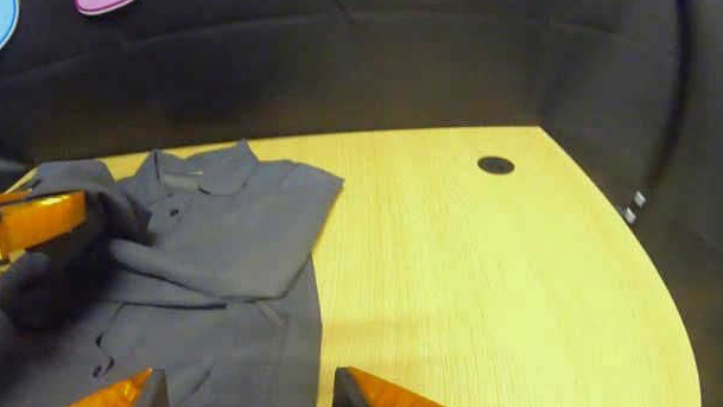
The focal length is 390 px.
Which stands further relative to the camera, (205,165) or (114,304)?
(205,165)

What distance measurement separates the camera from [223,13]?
1.416 ft

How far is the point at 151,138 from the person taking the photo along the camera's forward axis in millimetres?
590

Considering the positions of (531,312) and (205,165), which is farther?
(205,165)

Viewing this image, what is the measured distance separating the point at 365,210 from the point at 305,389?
0.786ft

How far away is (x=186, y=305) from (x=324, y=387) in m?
0.152

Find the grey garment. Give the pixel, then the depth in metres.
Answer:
(207, 311), 0.299 metres

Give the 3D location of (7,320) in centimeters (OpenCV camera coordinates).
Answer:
(-36.1, 14.7, 25.4)

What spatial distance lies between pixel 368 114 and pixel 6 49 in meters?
0.637

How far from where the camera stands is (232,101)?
1.807ft

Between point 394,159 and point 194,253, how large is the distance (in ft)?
0.986

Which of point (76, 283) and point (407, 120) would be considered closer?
point (76, 283)

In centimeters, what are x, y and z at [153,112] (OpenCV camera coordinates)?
(-33.4, -17.9, 54.8)

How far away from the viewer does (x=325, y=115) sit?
58.7 cm

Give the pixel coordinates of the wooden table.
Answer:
(525, 311)

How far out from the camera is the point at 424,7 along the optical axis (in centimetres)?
44.7

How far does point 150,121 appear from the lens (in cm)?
56.2

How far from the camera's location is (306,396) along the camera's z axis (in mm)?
231

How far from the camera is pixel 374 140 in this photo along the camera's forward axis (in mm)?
584
